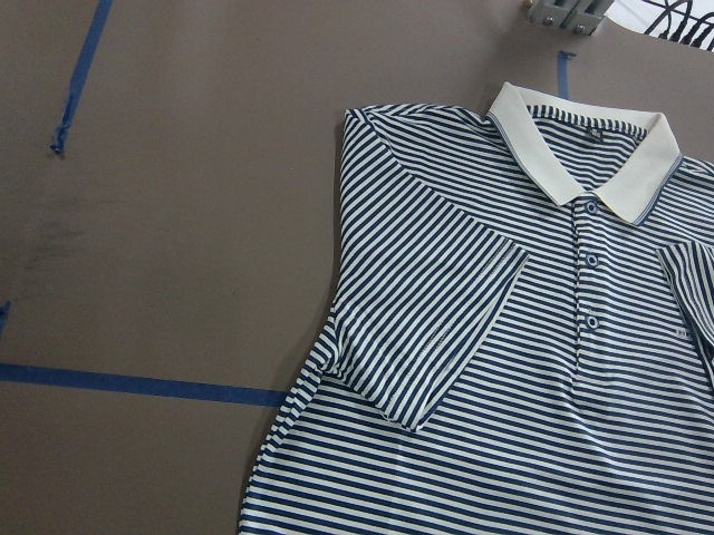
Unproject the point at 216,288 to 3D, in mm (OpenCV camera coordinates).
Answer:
(-94, 12, 347)

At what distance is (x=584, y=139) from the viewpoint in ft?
1.508

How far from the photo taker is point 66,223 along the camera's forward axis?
34.1 cm

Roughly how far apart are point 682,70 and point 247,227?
1.544 ft

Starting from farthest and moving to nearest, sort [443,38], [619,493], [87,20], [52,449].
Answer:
1. [443,38]
2. [87,20]
3. [619,493]
4. [52,449]

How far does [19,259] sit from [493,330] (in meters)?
0.319

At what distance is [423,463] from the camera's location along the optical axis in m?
0.332

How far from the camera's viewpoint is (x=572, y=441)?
0.354 metres

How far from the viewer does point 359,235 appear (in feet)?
1.241

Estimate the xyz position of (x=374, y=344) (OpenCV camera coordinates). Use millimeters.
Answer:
(11, 50, 349)

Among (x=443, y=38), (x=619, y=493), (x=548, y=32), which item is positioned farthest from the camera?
(x=548, y=32)

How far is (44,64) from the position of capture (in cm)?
37.9

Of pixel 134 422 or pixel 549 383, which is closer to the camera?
pixel 134 422

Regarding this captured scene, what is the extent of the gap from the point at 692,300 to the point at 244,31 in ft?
1.386

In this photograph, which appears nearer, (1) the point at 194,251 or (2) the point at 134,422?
(2) the point at 134,422

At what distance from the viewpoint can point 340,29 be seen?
449 mm

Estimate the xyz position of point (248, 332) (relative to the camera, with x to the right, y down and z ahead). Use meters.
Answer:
(-0.072, 0.041, 0.341)

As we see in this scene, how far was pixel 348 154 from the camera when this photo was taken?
399mm

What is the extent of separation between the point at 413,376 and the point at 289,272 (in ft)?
0.363

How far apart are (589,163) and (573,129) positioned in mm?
33

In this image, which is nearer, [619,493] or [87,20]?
[619,493]

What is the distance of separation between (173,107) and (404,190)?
0.605 ft

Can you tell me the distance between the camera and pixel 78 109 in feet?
1.219
